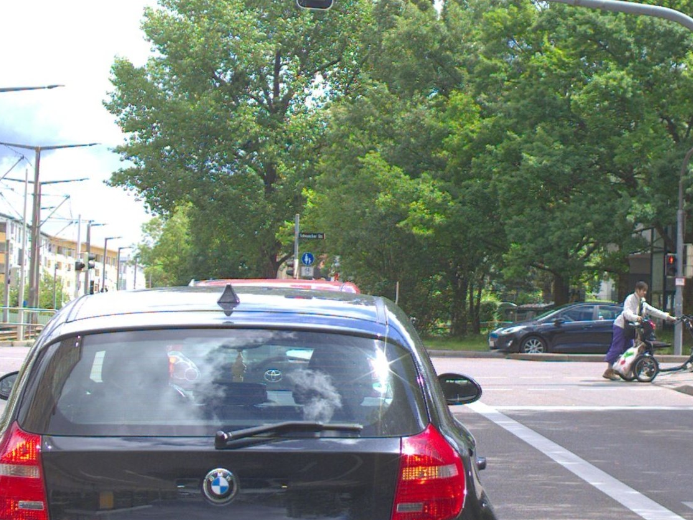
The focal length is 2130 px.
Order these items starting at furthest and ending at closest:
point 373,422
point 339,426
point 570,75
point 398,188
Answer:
1. point 398,188
2. point 570,75
3. point 373,422
4. point 339,426

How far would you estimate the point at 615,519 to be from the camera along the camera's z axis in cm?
1331

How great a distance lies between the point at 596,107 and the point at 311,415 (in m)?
51.6

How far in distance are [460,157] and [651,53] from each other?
15047mm

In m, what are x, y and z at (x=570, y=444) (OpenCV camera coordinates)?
(2.02, 1.66, 19.24)

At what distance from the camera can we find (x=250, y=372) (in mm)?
8185

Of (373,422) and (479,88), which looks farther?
(479,88)

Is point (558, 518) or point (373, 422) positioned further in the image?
point (558, 518)

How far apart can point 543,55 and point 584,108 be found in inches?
125

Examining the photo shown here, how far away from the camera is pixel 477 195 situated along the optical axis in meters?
66.4

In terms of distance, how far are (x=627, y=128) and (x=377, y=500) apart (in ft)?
194

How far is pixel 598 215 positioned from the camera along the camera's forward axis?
189ft

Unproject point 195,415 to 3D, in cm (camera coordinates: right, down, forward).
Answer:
(-54, 55, 757)

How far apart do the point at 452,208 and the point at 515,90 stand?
9091 mm

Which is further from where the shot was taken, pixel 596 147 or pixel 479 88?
pixel 479 88

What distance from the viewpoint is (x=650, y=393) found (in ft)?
92.1

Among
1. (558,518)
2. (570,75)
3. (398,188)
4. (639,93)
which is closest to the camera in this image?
(558,518)

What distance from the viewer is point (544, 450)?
1843 centimetres

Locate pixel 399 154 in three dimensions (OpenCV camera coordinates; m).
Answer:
(1.65, -3.24, 66.32)

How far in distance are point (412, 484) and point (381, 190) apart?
216 ft

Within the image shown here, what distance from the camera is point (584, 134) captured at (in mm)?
58930

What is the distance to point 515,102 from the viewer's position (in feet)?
220

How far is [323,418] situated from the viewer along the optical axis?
6.53m
